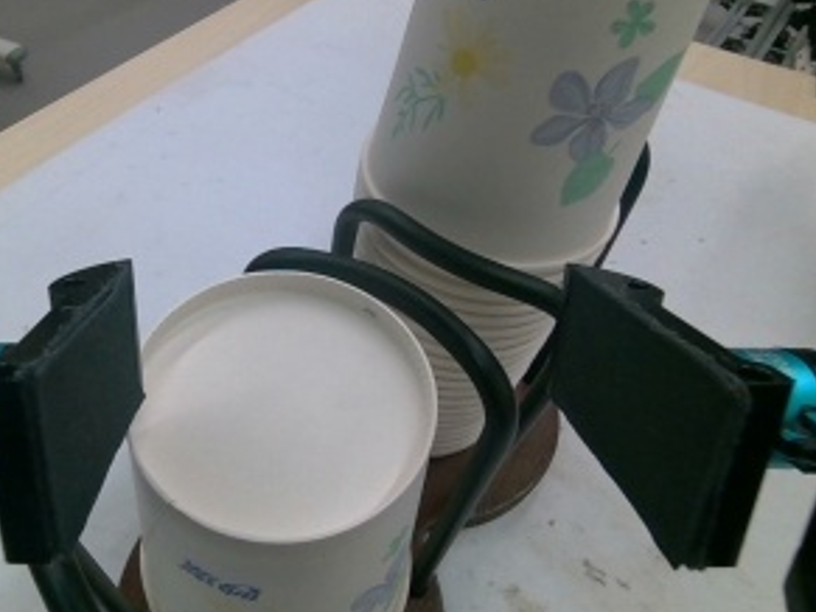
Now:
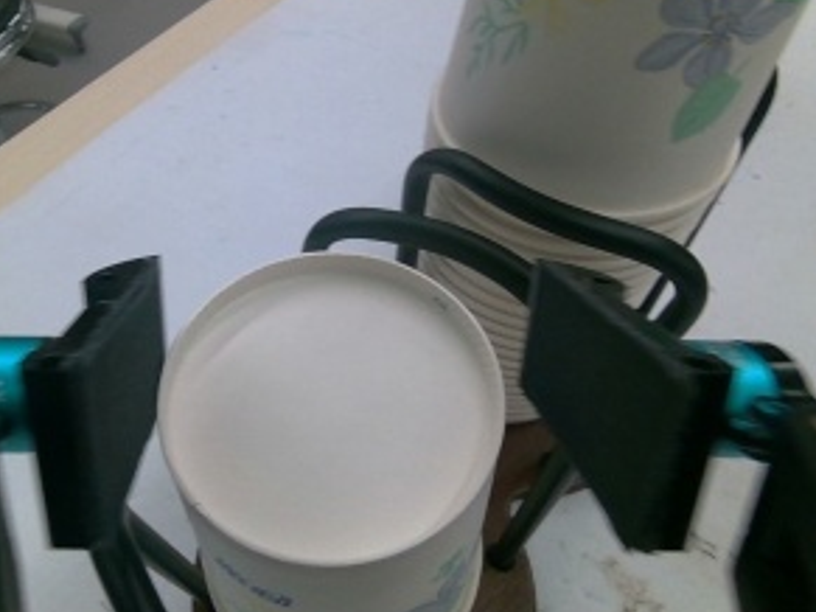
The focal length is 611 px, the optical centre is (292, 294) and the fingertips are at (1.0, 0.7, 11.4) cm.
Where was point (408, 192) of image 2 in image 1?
[337, 236]
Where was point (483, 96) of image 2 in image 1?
[406, 156]
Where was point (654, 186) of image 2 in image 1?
[548, 243]
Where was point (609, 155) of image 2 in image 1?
[510, 214]
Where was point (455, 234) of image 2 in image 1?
[379, 275]
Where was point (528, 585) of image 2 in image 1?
[439, 611]
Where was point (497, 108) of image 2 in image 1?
[418, 166]
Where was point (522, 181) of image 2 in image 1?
[438, 231]
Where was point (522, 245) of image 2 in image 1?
[436, 288]
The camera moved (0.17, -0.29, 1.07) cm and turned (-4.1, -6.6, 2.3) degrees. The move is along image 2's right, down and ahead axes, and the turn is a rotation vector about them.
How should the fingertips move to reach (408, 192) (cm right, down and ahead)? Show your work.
Same point in image 1: (337, 236)
Lens distortion: small
Corrected for the turn = (337, 236) rotated by (4.1, 6.6, -2.3) degrees = (406, 187)
Shift in y = 187 - 192 = -5 px, too small to triangulate
Depth: about 15.1 cm
Right of the camera = (x - centre x) * depth / focal length = (408 - 292) * 15.1 / 611 = 2.9 cm
Down from the camera = (y - centre y) * depth / focal length = (192 - 294) * 15.1 / 611 = -2.5 cm
Offset = (right, down, depth) - fingertips = (2.9, -2.5, 15.1) - (1.0, 0.7, 11.4) = (1.9, -3.2, 3.7) cm
Between the fingers? no
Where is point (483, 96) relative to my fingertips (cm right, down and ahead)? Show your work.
Same point in image 1: (406, 156)
Lens distortion: small
Corrected for the turn = (406, 156) rotated by (4.1, 6.6, -2.3) degrees = (477, 98)
Shift in x = 477 - 483 = -6 px, too small to triangulate
Depth: about 12.7 cm
Right of the camera = (x - centre x) * depth / focal length = (483 - 292) * 12.7 / 611 = 4.0 cm
Down from the camera = (y - centre y) * depth / focal length = (96 - 294) * 12.7 / 611 = -4.1 cm
Offset = (right, down, depth) - fingertips = (4.0, -4.1, 12.7) - (1.0, 0.7, 11.4) = (3.0, -4.8, 1.3) cm
Between the fingers? no
